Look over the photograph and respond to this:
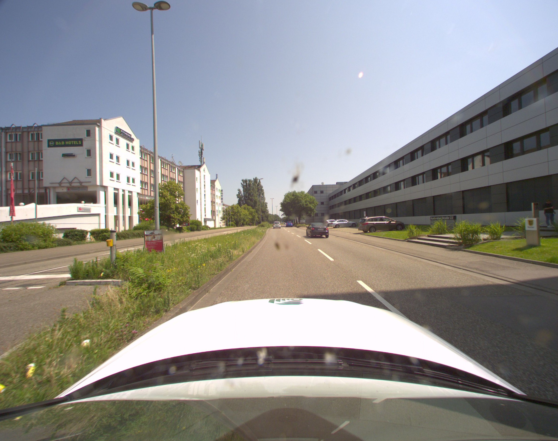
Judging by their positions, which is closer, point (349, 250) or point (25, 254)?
point (349, 250)

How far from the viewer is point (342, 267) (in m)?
6.89

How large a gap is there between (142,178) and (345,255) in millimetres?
44404

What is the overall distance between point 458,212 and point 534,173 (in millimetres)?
7006

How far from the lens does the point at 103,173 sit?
3135 cm

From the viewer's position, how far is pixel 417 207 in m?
27.6

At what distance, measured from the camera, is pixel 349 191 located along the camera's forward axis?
56189mm

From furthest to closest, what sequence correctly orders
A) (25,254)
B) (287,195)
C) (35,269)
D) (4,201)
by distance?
(287,195) > (4,201) > (25,254) > (35,269)

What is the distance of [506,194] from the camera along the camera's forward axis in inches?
645

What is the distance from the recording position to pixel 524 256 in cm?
659

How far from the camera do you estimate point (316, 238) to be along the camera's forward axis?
62.6 ft

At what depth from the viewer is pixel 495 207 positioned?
56.6ft

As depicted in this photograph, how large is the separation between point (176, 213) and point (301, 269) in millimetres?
33255

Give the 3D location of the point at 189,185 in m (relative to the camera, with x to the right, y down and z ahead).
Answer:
(-25.40, -8.95, 56.48)

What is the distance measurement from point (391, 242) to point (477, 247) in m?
4.65

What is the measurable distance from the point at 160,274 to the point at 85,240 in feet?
80.4

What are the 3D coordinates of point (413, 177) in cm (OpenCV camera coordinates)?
(1756, -553, 2820)

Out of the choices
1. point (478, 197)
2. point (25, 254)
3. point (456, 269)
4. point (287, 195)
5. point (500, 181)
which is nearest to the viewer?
point (456, 269)

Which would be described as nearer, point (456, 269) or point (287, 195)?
point (456, 269)

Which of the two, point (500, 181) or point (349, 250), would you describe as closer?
point (349, 250)

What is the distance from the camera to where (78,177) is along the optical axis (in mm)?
30582

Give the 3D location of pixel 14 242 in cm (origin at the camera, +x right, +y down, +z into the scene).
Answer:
(-1866, 160, 1453)

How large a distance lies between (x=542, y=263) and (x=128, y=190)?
46.0 m
